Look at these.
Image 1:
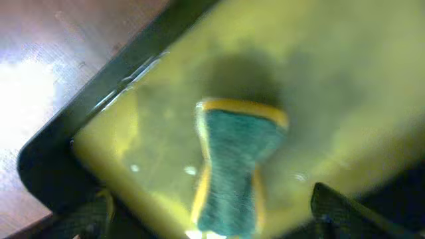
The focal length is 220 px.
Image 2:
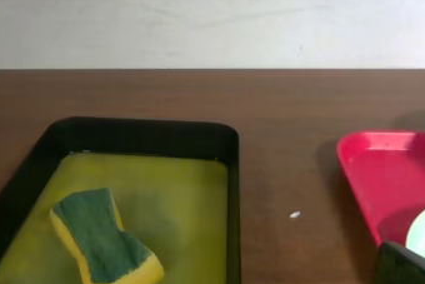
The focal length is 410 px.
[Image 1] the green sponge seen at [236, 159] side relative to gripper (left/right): right
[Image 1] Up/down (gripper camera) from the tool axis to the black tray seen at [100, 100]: up
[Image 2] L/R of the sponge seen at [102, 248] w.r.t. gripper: left
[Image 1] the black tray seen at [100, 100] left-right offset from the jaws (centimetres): 8 to the left
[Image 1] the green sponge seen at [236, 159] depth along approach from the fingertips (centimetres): 4
